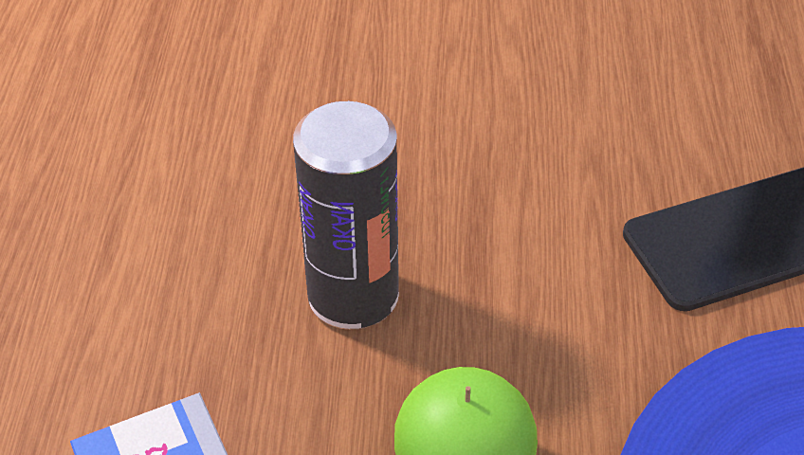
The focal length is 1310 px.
- the can at (x=348, y=212) width: 0.051 meters.
